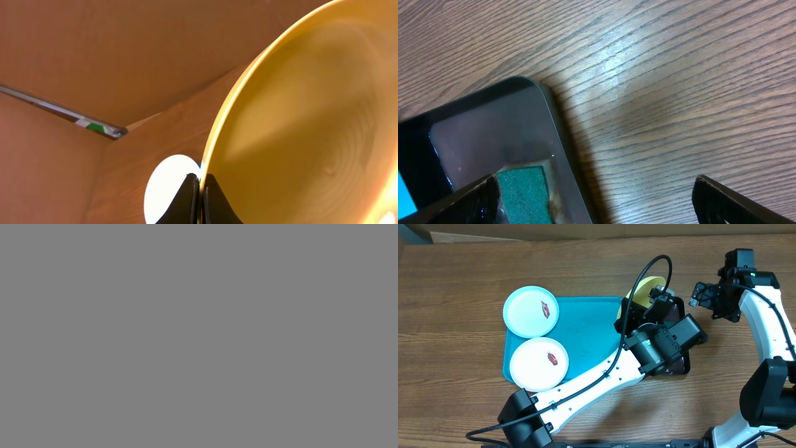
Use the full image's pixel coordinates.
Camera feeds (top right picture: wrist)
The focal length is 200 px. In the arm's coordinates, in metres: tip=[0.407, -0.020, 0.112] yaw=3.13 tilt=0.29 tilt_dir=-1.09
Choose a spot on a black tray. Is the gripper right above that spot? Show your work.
Black tray: pixel (491, 130)
Going straight down, the gripper lands at: (611, 125)
Offset right in the picture ~ -0.138 m
Offset up in the picture ~ -0.012 m
Picture right, in the arm's axes = (cos(yaw), sin(yaw)) = (cos(3.13), sin(3.13)) = (-1.000, 0.012)
Picture up, in the arm's axes = (-sin(yaw), cos(yaw)) = (-0.012, -1.000)
Move = offset right * picture right + offset up * picture up = -0.138 * (-1.000, 0.012) + (-0.012) * (-0.012, -1.000) = (0.138, 0.010) m
Target = tip + move = (0.407, -0.020) + (0.138, 0.010) = (0.545, -0.010) m
Distance to move = sqrt(0.138**2 + 0.010**2) = 0.138 m
Lined up (within 0.02 m)? 0.138 >= 0.02, so no
